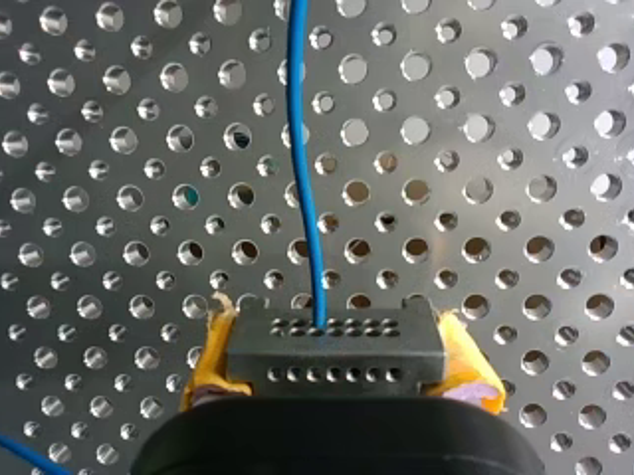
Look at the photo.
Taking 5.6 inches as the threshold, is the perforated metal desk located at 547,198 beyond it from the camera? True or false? true
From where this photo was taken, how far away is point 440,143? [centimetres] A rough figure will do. 20 centimetres
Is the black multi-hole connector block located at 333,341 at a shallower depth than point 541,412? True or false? true
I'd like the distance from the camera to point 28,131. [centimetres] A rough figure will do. 21 centimetres
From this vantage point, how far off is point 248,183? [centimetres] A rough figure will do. 21 centimetres
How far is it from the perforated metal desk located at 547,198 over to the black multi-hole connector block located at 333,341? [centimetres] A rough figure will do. 11 centimetres
